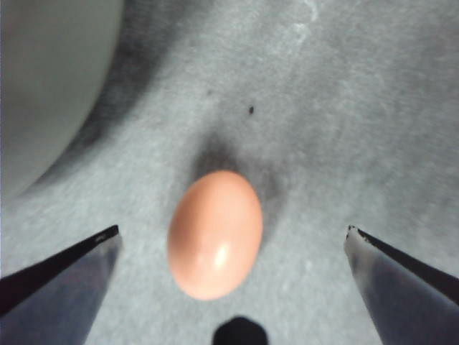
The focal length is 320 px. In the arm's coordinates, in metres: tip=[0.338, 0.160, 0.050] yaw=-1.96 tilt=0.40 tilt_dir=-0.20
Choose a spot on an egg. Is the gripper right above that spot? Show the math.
Egg: at (216, 233)
Spot straight below the gripper: (235, 231)
Gap right in the picture ≈ -0.009 m
Gap up in the picture ≈ 0.000 m
Picture right, in the arm's axes = (cos(yaw), sin(yaw)) = (cos(-1.96), sin(-1.96)) = (-0.379, -0.925)
Picture up, in the arm's axes = (-sin(yaw), cos(yaw)) = (0.925, -0.379)
Move = gap right * picture right + gap up * picture up = -0.009 * (-0.379, -0.925) + 0.000 * (0.925, -0.379) = (0.003, 0.008) m
New position = tip + move = (0.338, 0.160) + (0.003, 0.008) = (0.341, 0.168) m
Distance to move = sqrt(0.003^2 + 0.008^2) = 0.009 m
Lined up (within 0.02 m)? 0.009 < 0.02, so yes
